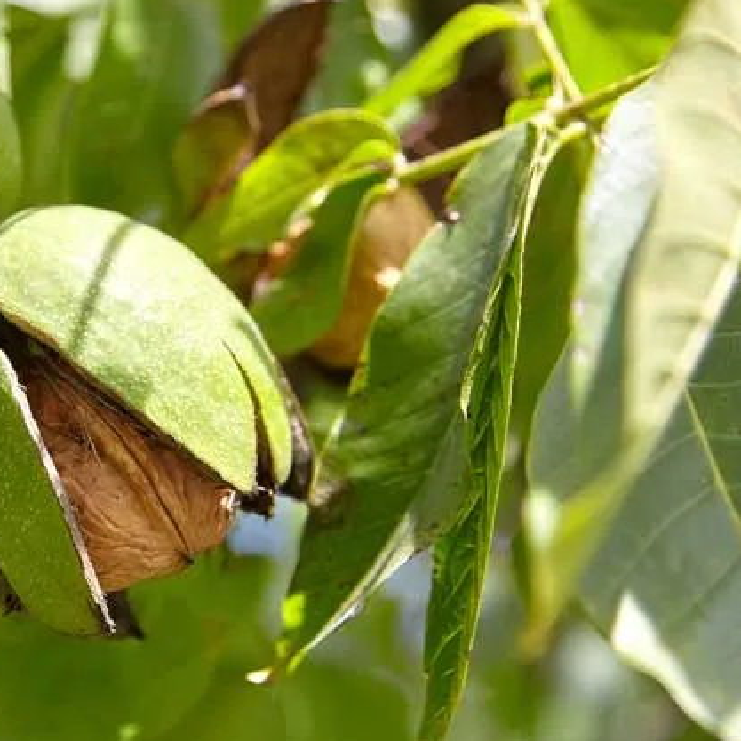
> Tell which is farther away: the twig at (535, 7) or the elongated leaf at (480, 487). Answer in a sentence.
Between the elongated leaf at (480, 487) and the twig at (535, 7), the one that lies farther from the camera is the twig.
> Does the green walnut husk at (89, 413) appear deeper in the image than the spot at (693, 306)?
Yes.
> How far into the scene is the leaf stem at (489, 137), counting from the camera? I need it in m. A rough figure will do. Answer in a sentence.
The estimated depth of the leaf stem at (489, 137) from the camera is 0.33 m.
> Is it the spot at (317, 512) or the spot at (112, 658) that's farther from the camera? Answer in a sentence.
Of the spot at (317, 512) and the spot at (112, 658), the more distant from the viewpoint is the spot at (112, 658).
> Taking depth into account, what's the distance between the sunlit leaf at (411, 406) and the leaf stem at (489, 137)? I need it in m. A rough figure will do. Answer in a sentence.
The distance of the sunlit leaf at (411, 406) from the leaf stem at (489, 137) is about 0.04 m.
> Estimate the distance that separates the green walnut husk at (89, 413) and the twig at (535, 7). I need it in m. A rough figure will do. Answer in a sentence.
The distance of the green walnut husk at (89, 413) from the twig at (535, 7) is about 0.11 m.
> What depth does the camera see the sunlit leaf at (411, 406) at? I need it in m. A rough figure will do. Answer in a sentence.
In this image, the depth of the sunlit leaf at (411, 406) is roughly 0.33 m.
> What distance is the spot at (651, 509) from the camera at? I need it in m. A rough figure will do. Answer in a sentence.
As far as I can tell, the spot at (651, 509) is 0.29 m from the camera.
